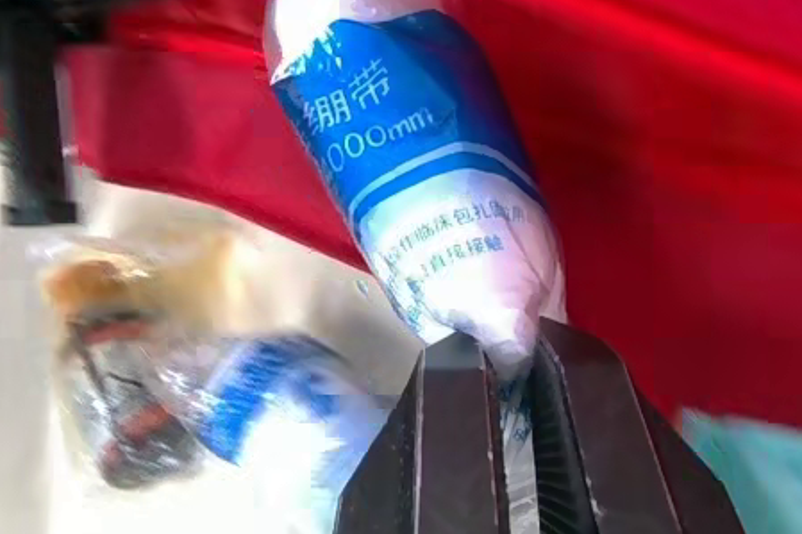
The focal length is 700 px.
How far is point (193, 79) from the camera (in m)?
0.17
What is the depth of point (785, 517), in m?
0.09
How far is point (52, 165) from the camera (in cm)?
15.5
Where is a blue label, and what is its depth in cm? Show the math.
Pixel: (395, 104)
Opposite edges: (316, 161), (497, 89)
Apparent size = sqrt((497 - 316)^2 + (161 - 89)^2) = 195 px
Real size ≈ 3.2 cm
Depth = focal length * real size / apparent size = 700 * 3.2 / 195 = 11.5 cm
